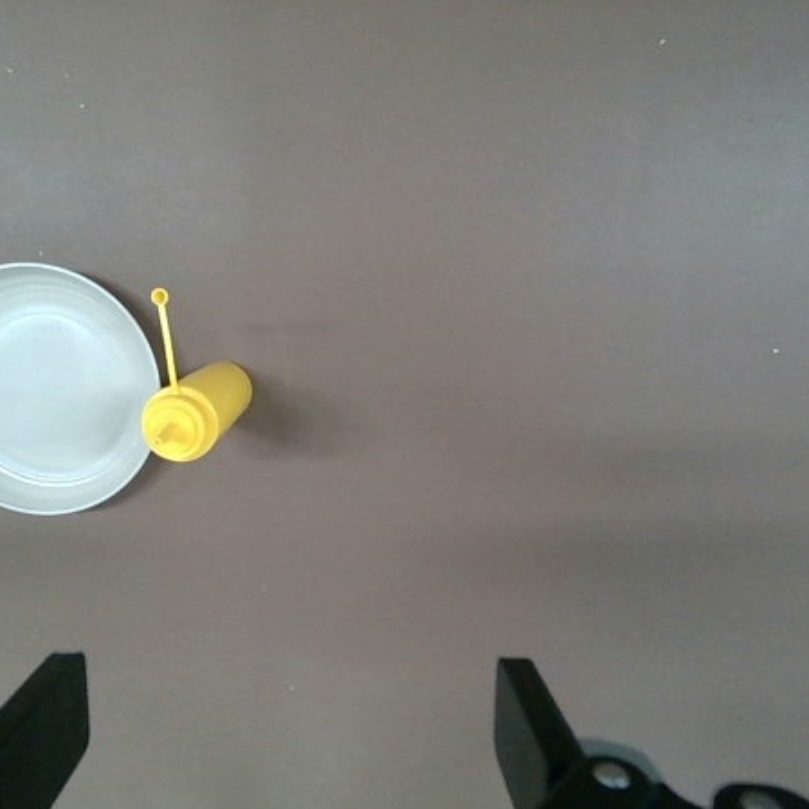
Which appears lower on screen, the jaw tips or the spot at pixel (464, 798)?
The spot at pixel (464, 798)
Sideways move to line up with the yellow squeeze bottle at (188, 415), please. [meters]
Left: 0.078 meters
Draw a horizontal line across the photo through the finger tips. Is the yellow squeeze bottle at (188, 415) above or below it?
Above
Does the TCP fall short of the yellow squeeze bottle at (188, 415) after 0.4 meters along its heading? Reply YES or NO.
NO
